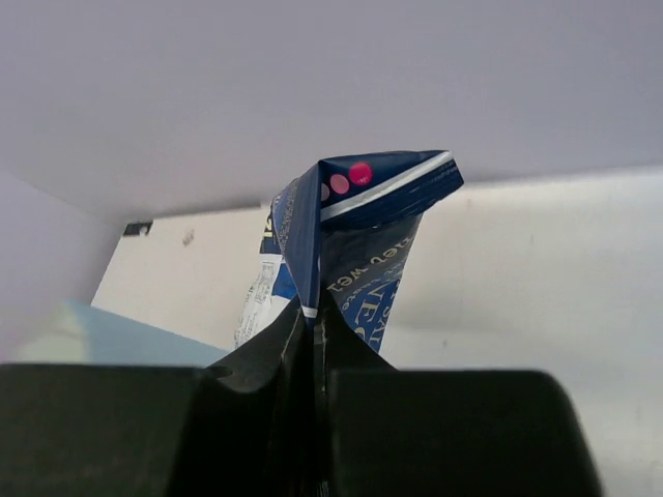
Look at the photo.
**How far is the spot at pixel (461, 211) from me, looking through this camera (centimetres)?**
It's about 45.3 centimetres away.

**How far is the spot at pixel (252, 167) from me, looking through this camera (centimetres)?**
It's about 56.9 centimetres away.

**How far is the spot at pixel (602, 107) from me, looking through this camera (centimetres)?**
It's about 32.2 centimetres away.

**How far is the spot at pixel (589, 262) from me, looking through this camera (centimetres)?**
It's about 35.7 centimetres away.

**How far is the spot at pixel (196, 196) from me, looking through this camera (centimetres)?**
It's about 71.4 centimetres away.

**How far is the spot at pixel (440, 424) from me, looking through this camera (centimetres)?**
It's about 3.1 centimetres away.

